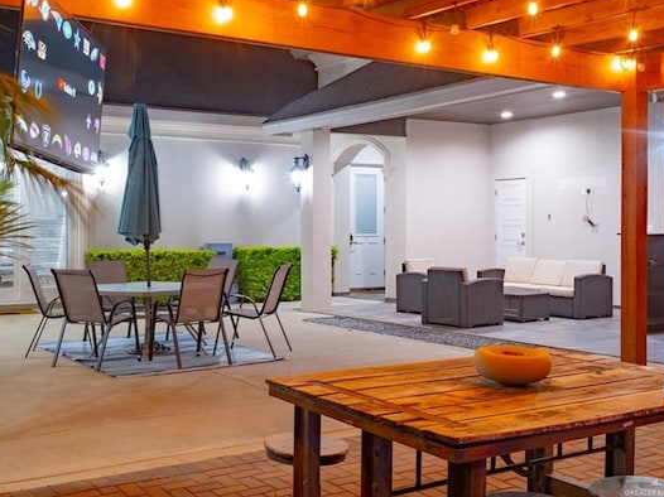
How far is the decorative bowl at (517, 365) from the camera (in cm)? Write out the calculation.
Edges: (474, 365), (552, 365)
Real size ≈ 26.4 cm
Size in pixels = 552 - 474 = 78 px
Focal length ≈ 830 px
Distance = focal length · real size / size in pixels = 830 · 26.4 / 78 = 280.9 cm
